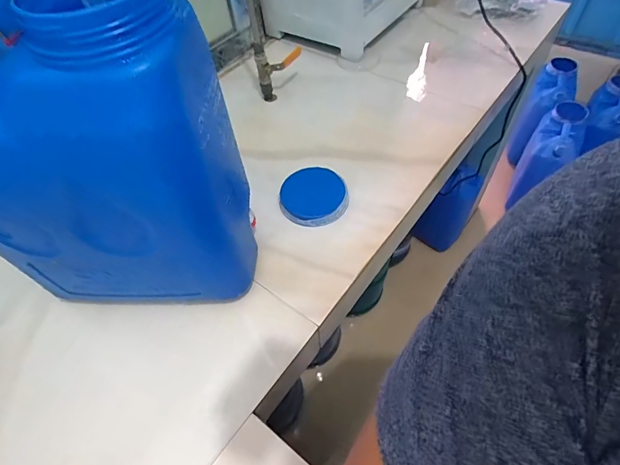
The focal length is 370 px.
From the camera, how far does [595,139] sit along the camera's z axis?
4.692 ft

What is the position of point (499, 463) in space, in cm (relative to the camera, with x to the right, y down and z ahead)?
(8.8, 10.7, 17.1)

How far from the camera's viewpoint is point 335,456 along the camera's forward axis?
1206 millimetres

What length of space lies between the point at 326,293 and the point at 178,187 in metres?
0.292

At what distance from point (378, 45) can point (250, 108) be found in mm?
399

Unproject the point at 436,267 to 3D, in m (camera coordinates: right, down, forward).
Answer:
(0.541, 0.149, 1.584)

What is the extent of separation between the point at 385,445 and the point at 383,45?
99.4cm

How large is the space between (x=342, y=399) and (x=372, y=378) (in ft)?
0.441

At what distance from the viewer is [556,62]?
166.8cm

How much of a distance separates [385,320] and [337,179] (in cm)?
92.1

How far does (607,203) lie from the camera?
149 millimetres

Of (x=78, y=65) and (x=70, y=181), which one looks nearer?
(x=78, y=65)

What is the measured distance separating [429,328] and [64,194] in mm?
349

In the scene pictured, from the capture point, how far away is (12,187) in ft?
1.157

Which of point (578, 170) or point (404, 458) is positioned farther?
point (404, 458)

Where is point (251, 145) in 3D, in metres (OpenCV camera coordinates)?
(-0.124, -0.184, 0.779)

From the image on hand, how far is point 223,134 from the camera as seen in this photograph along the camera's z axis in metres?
0.416

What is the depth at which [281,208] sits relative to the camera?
655 mm

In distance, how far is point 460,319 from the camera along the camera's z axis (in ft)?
0.620

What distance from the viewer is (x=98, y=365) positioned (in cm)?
55.7

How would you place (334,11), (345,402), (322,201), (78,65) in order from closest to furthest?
1. (78,65)
2. (322,201)
3. (334,11)
4. (345,402)

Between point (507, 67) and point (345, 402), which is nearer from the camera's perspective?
point (507, 67)

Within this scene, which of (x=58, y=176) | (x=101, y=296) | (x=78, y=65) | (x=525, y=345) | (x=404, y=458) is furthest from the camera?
(x=101, y=296)
